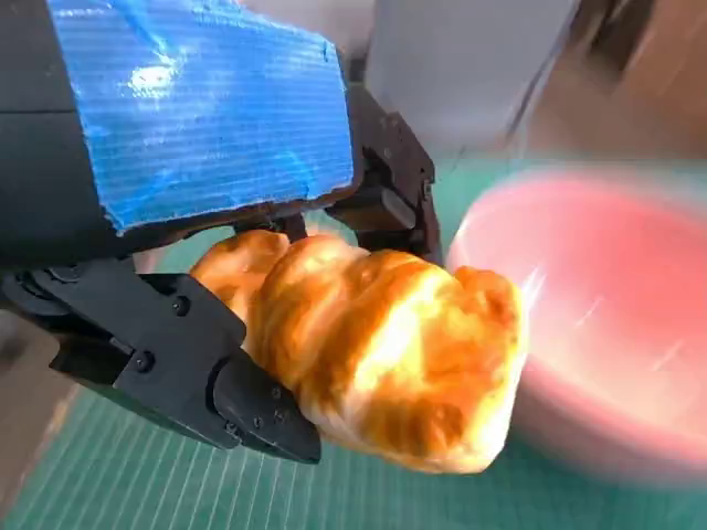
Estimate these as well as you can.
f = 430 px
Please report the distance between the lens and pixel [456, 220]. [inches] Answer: 17.6
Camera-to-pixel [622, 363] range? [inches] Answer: 11.7
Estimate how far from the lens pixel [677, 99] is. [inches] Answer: 73.3
